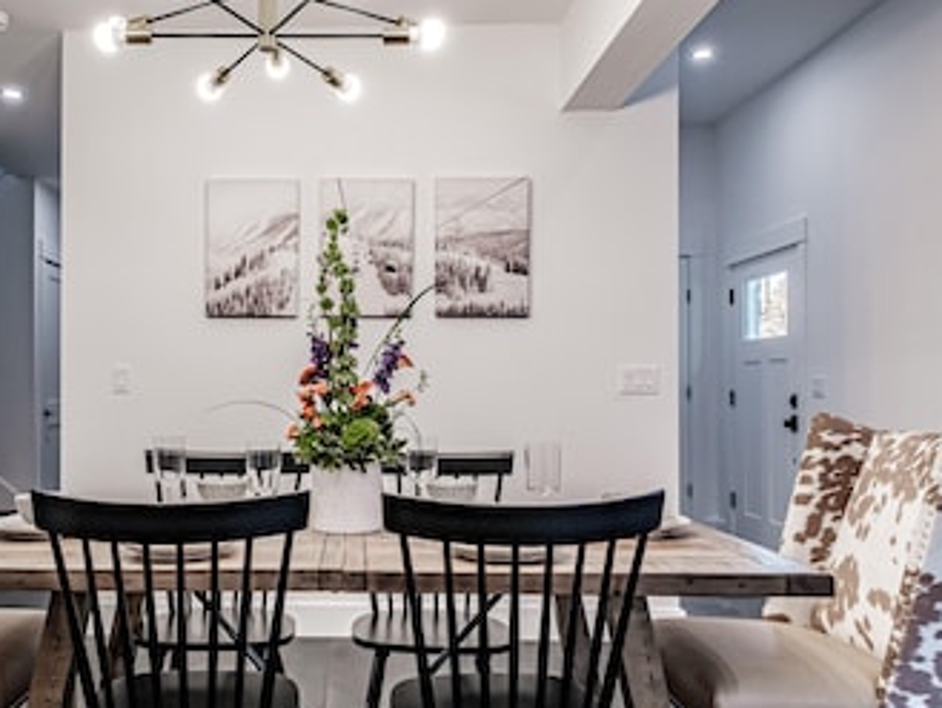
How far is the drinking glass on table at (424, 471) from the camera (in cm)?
241.8
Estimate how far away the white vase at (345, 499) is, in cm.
191.0
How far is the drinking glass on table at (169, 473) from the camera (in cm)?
231.2
